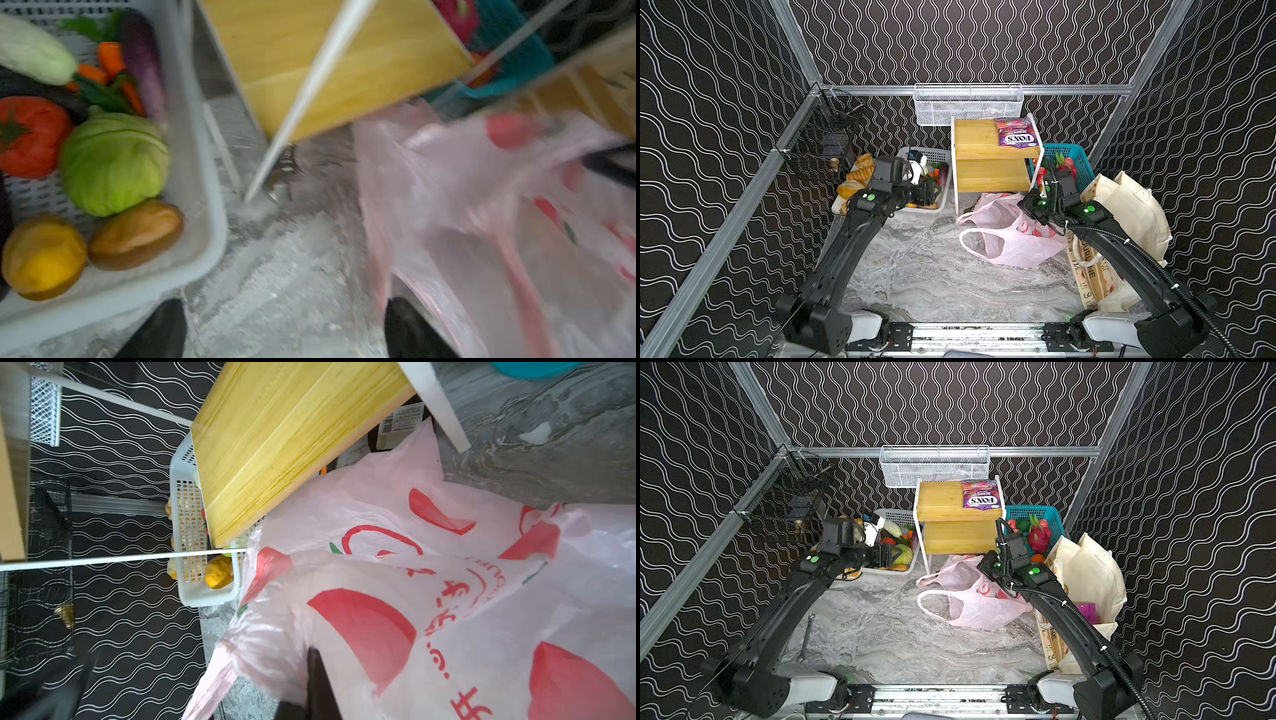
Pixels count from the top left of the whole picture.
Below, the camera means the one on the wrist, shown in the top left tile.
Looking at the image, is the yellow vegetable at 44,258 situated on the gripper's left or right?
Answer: Left.
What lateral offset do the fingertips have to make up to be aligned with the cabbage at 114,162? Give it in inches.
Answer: 6.1 inches left.
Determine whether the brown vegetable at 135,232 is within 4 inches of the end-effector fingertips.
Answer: No.
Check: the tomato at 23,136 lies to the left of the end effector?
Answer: Yes.
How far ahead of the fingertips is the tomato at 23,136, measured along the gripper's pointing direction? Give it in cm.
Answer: 20.0 centimetres.
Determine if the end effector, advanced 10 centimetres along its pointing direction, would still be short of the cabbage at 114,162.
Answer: Yes.
